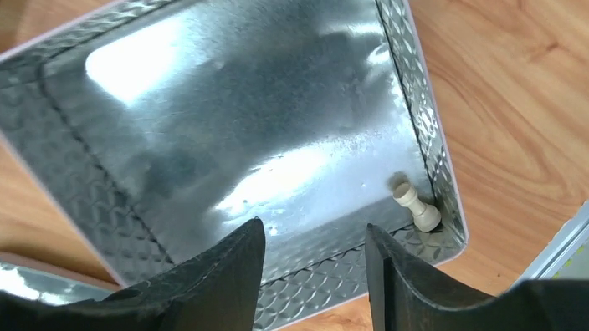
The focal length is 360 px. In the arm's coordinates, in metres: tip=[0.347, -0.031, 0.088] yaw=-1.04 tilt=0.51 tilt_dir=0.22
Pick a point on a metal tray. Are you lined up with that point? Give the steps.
Metal tray: pixel (219, 105)
Spot straight below the gripper: (298, 169)
Gap right in the picture ≈ -0.041 m
Gap up in the picture ≈ 0.040 m
Picture right, in the arm's axes = (cos(yaw), sin(yaw)) = (cos(-1.04), sin(-1.04)) = (0.506, -0.862)
Picture up, in the arm's axes = (-sin(yaw), cos(yaw)) = (0.862, 0.506)
Move = gap right × picture right + gap up × picture up = -0.041 × (0.506, -0.862) + 0.040 × (0.862, 0.506) = (0.014, 0.056) m
New position = tip + move = (0.347, -0.031) + (0.014, 0.056) = (0.361, 0.025) m
Distance to move = √(0.014² + 0.056²) = 0.058 m
Lined up (within 0.02 m)? 0.058 ≥ 0.02, so no
